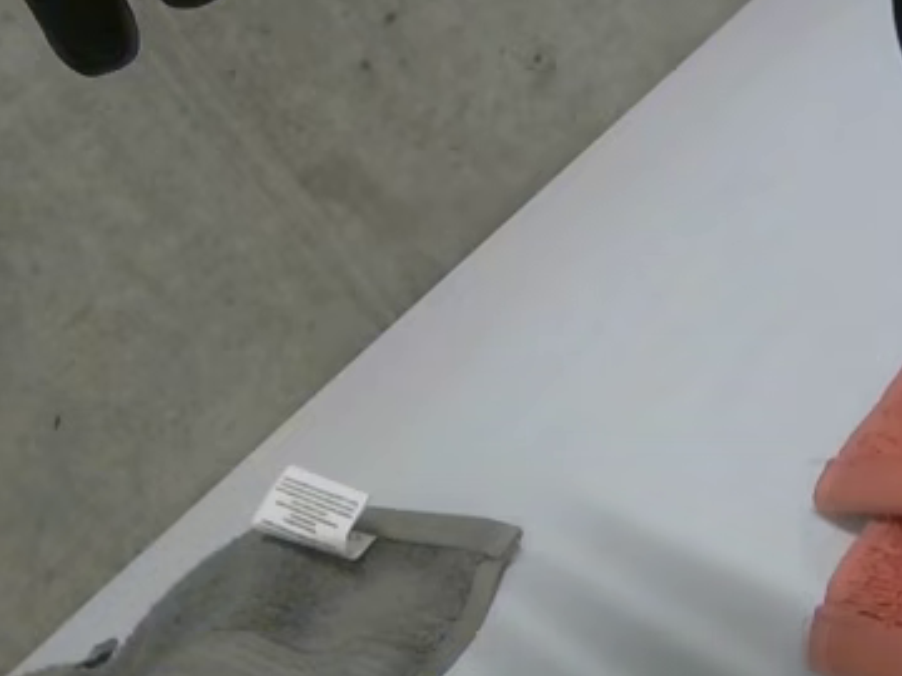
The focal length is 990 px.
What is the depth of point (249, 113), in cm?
65.9
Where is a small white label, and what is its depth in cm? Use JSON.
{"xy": [311, 509], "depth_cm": 36.4}
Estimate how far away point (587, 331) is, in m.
0.469
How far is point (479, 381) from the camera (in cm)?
50.4
